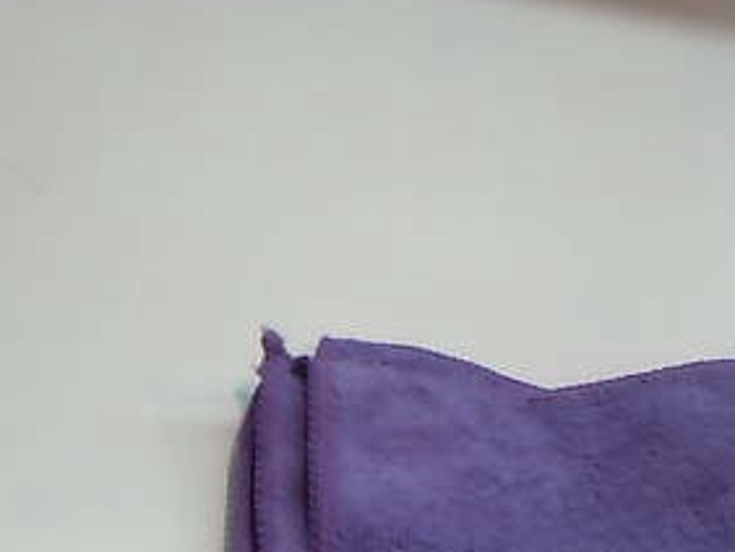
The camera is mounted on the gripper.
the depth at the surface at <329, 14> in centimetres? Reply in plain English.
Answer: Maybe 51.5 cm.
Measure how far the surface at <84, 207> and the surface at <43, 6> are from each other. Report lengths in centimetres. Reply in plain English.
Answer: Around 12.9 cm, point to point.
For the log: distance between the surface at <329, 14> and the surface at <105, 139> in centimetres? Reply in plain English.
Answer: Around 16.2 cm, point to point.
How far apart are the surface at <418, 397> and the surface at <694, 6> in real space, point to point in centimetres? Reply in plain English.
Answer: Approximately 43.6 cm.
